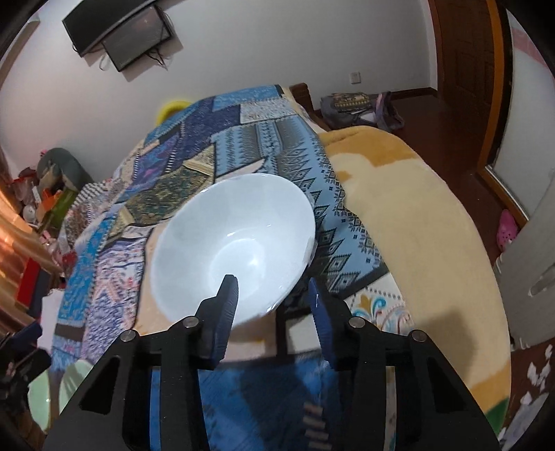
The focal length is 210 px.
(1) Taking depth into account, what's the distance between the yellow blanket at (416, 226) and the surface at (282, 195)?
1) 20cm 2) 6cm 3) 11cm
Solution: 3
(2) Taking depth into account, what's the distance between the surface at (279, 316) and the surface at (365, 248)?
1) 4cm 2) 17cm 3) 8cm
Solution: 3
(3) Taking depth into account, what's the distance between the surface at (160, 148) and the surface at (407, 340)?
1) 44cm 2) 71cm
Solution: 2
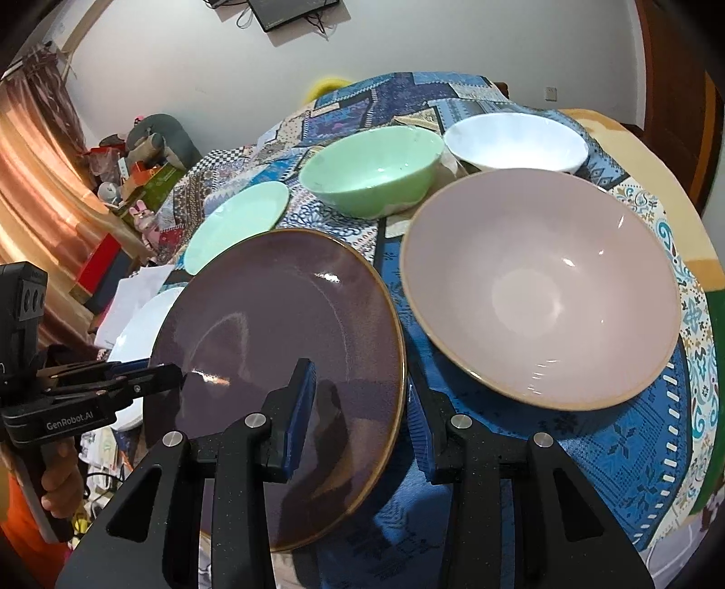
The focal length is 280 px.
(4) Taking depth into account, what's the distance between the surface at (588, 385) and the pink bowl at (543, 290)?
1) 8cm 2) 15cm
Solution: 1
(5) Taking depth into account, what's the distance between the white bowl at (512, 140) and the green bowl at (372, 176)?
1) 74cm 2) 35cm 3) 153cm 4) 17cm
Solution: 4
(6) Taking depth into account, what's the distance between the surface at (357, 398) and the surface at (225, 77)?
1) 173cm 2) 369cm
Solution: 1
